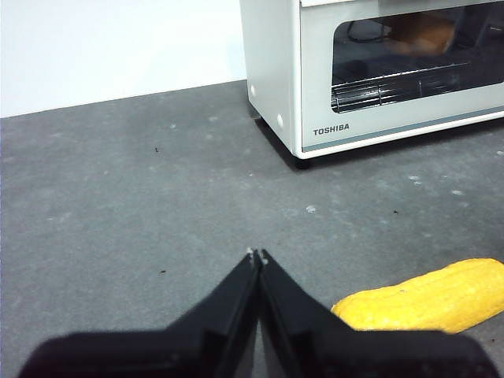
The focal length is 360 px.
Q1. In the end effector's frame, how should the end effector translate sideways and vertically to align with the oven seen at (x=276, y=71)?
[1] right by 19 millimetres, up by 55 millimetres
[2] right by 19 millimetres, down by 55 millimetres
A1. 1

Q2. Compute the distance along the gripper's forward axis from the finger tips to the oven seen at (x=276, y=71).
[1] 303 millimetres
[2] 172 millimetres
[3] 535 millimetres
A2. 1

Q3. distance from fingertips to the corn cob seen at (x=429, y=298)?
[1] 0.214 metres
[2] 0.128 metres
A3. 2

